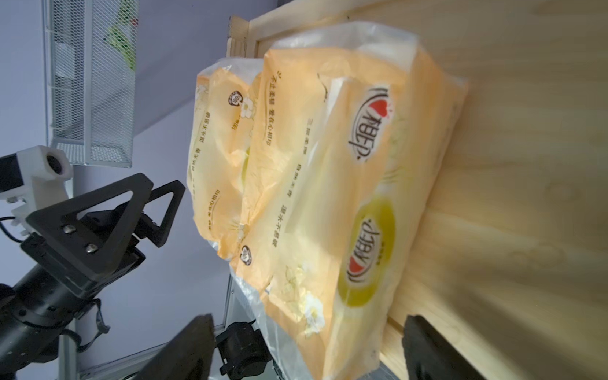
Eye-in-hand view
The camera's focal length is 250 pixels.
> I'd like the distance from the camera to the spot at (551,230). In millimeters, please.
That's 78 millimeters.
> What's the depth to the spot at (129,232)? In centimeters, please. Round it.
About 20 centimeters from the camera.
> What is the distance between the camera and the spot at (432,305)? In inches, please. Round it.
Around 4 inches.
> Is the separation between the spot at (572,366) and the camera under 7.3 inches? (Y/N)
Y
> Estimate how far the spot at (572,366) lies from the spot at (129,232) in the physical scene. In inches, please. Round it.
Best guess: 10 inches.
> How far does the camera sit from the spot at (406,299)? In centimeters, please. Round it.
The camera is 11 centimeters from the spot at (406,299).
